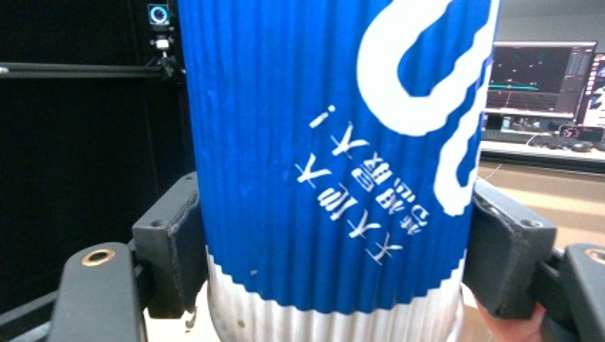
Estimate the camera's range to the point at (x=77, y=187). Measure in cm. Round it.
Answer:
103 cm
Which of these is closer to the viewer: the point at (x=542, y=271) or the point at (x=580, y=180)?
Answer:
the point at (x=542, y=271)
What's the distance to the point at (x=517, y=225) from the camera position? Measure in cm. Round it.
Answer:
6 cm
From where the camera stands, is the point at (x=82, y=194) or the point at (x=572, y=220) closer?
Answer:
the point at (x=82, y=194)
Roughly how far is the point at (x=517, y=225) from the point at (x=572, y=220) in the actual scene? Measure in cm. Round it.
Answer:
167 cm
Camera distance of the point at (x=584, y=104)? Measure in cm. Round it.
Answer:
146 cm
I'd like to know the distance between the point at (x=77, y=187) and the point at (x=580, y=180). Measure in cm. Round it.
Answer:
189 cm
